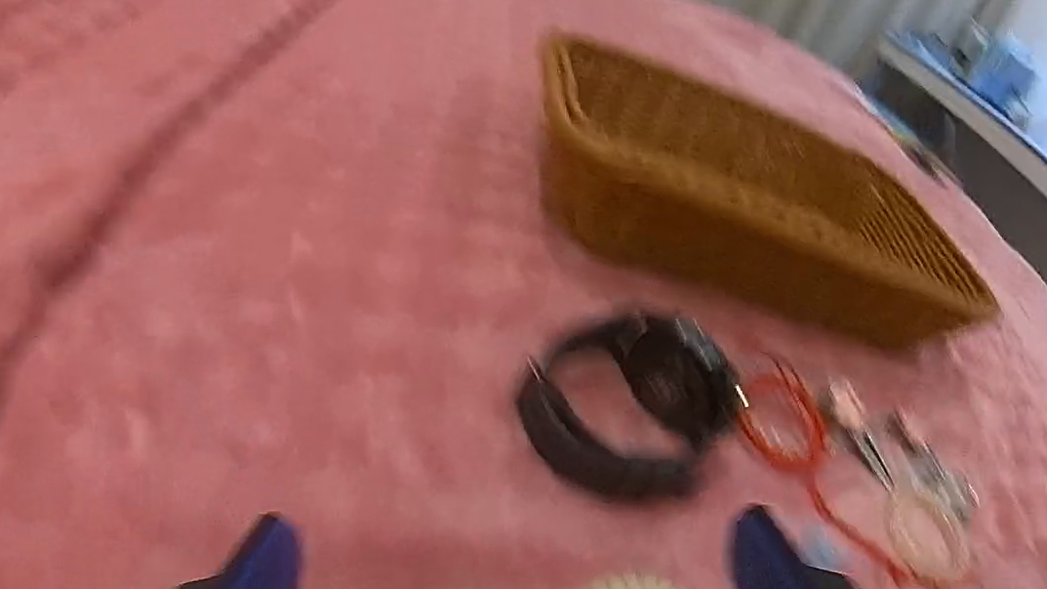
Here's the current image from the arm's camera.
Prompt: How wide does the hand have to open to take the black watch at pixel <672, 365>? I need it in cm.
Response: That'd be about 7.3 centimeters.

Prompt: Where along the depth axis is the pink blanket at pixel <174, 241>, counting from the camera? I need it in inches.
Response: Its depth is about 7.8 inches.

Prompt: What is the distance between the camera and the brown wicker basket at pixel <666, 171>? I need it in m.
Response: It's about 0.221 meters away.

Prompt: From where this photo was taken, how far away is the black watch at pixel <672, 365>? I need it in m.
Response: Roughly 0.200 meters from the viewpoint.

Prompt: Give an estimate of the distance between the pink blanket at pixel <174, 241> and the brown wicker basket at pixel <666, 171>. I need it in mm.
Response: It comes to 191 millimeters.

